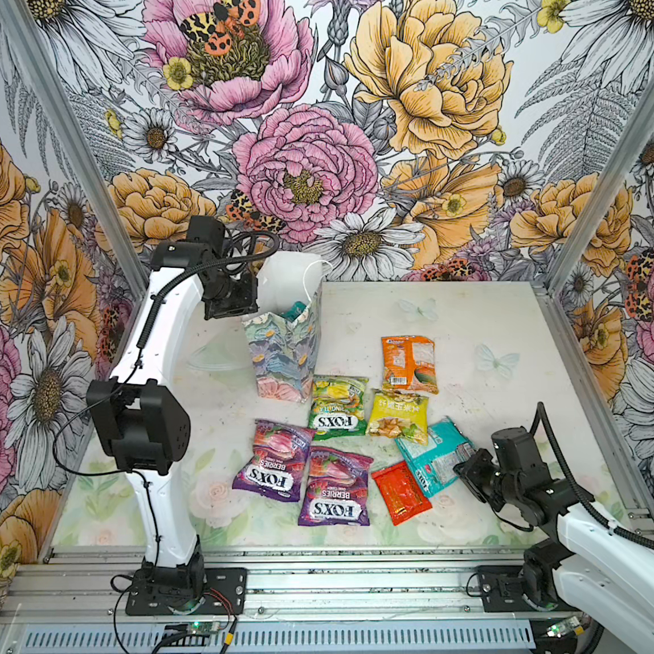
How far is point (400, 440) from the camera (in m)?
0.915
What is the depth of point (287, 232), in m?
1.138
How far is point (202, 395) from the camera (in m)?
1.015
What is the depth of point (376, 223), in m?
1.120
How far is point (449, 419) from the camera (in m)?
0.962
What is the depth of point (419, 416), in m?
0.938
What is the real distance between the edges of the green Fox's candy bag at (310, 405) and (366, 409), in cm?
12.6
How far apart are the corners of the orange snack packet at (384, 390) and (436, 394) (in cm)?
12.2
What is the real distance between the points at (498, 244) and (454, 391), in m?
0.439
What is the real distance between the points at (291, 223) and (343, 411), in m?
0.499
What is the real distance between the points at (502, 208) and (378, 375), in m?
0.525
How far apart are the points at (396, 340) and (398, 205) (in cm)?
33.6
